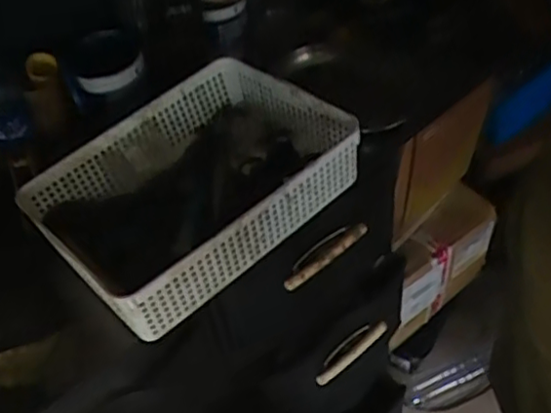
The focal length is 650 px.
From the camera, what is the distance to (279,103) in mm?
818

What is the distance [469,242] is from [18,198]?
0.834 m

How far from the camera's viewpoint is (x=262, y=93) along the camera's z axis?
0.823 meters

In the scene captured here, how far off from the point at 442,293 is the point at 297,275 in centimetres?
60.1

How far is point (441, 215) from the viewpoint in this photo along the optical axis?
120.4 cm

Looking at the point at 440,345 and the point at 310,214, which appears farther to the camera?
the point at 440,345

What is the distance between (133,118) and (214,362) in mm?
316

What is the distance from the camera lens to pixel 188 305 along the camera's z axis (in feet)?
2.182

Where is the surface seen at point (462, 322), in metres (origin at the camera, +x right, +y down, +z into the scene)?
(0.414, 0.258, 1.470)

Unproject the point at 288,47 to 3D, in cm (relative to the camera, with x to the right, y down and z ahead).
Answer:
(1.9, -24.4, 100.5)

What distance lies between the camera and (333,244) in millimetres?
857

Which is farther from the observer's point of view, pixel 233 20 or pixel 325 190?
pixel 233 20

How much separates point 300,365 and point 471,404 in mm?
665

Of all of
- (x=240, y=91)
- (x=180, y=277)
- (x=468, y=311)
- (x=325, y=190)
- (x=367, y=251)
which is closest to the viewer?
(x=180, y=277)

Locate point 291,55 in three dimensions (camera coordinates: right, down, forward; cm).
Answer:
(2.3, -22.4, 96.7)

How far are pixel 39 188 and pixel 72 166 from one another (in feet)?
0.152

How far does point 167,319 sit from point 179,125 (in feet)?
0.961

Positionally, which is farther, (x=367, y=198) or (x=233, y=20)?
(x=233, y=20)

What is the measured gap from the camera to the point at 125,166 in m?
0.829

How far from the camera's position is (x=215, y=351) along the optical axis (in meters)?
0.788

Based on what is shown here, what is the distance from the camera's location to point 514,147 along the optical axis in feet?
4.287

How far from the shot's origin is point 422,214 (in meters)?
1.174

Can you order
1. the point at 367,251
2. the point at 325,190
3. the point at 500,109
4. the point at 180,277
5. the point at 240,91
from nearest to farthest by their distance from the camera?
the point at 180,277, the point at 325,190, the point at 240,91, the point at 367,251, the point at 500,109
